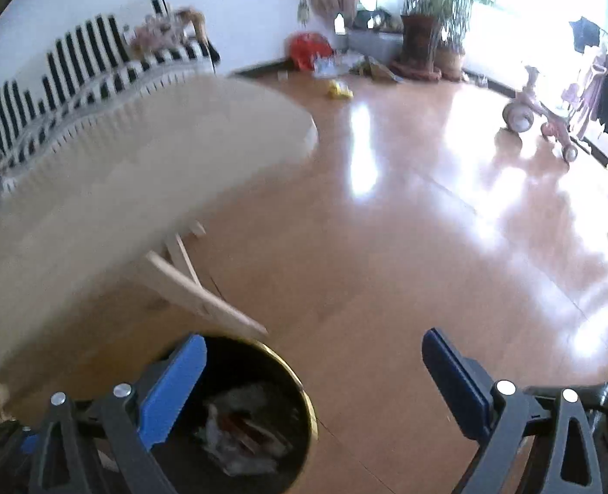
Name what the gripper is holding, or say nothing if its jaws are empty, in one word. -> Nothing
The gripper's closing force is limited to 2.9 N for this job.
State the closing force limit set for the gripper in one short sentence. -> The closing force limit is 2.9 N.
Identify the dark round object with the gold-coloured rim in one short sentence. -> It is a trash bin with some litter inside.
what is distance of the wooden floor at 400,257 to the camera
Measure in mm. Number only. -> 714
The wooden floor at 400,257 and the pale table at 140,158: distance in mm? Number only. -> 666
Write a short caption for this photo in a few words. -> Robot gripper in a sunlit room
